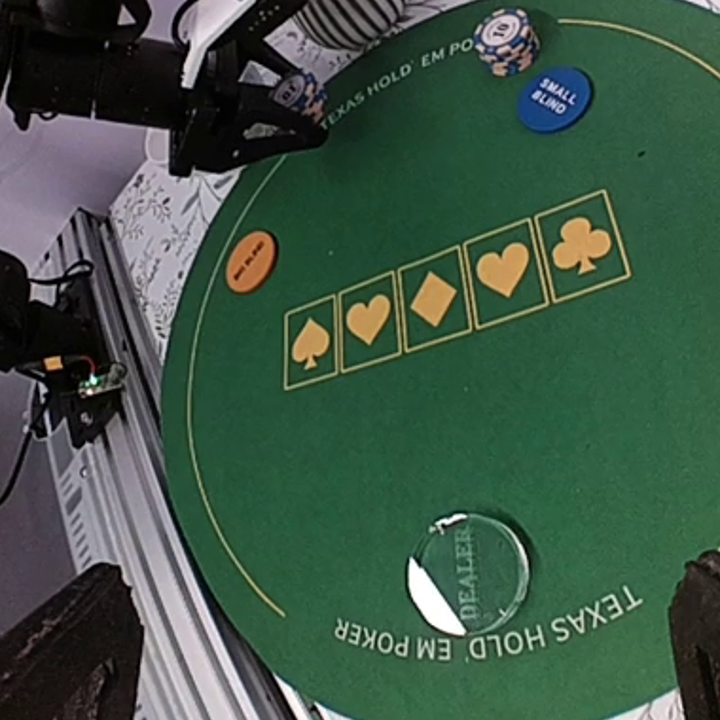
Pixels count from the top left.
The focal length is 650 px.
1. To center the gripper on the blue disc, go left or right?
1) left 2) right
2
2. Please estimate how far the blue disc lies ahead of the gripper tips along its pointing axis.
1) 67 millimetres 2) 147 millimetres 3) 31 millimetres 4) 323 millimetres
4
